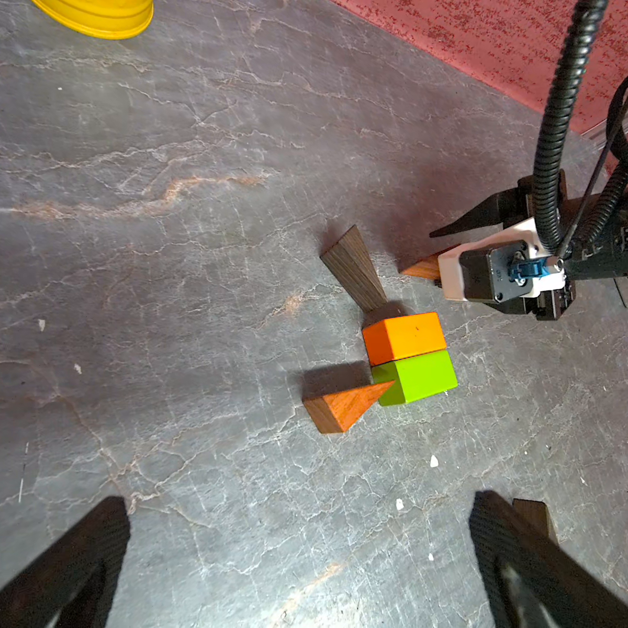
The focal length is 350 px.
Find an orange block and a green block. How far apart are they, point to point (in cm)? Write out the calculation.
Orange block: at (403, 336), depth ≈ 27.3 cm
Green block: at (424, 373), depth ≈ 27.3 cm
Gap in the image plane ≈ 3.1 cm
Depth gap = 27.3 - 27.3 = 0.0 cm
Straight-line distance = √(gap in the image plane² + depth gap²) = √(3.1² + 0.0²) = 3.1 cm
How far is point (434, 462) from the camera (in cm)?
29.0
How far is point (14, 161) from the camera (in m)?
0.207
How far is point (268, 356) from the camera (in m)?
0.248
